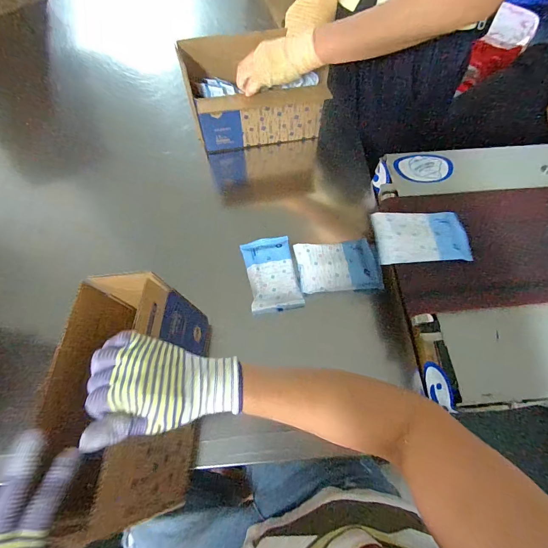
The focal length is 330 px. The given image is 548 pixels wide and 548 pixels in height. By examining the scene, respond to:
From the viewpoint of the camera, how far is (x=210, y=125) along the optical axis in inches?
24.69

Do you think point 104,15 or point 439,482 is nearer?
point 439,482

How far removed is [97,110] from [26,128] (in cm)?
24.6

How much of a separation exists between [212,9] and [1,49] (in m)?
1.299

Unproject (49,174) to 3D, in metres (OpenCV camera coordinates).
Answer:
(-0.890, -0.395, 1.292)

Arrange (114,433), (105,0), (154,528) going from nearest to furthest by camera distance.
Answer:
(114,433) < (154,528) < (105,0)

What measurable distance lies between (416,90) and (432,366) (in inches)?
21.91

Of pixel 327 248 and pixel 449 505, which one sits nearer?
pixel 449 505

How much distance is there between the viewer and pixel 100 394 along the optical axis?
0.972 feet

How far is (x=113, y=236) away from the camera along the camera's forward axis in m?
1.582

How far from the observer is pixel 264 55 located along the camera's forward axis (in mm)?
524

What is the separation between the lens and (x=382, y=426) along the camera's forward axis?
312 mm

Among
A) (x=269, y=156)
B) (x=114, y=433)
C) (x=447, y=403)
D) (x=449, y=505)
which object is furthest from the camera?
(x=269, y=156)

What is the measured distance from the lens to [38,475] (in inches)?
11.22

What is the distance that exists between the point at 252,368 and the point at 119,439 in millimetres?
146

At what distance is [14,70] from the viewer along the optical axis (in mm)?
1027

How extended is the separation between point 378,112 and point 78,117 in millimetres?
1076

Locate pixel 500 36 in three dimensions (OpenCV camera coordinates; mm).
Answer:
(858, -901, 1235)

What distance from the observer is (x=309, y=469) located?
521mm

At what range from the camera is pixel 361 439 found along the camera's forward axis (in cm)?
31.2

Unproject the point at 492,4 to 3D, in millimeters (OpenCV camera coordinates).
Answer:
(272, -334, 405)

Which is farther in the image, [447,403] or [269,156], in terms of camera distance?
[269,156]

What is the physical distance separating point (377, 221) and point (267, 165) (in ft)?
1.123
